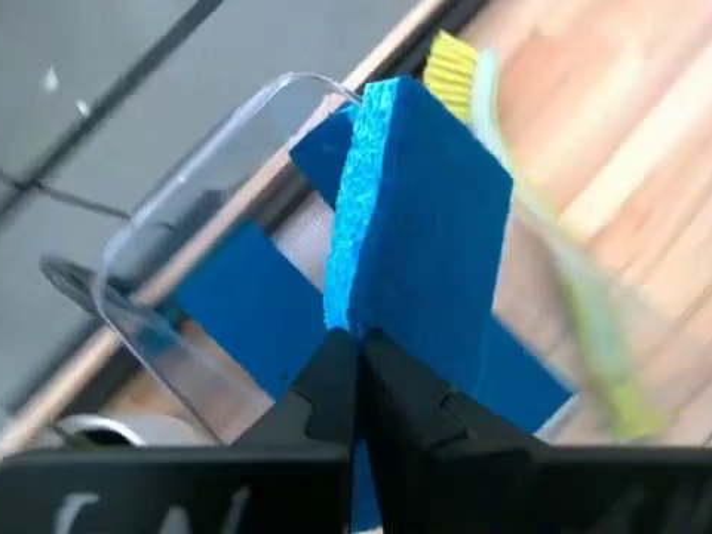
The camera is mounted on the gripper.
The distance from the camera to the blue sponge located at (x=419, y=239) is 117 millimetres.
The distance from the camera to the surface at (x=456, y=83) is 307 millimetres.
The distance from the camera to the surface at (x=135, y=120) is 1380 millimetres.
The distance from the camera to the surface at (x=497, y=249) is 139 millimetres.
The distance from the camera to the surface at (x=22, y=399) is 299 millimetres.
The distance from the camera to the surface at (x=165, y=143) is 1350 millimetres.
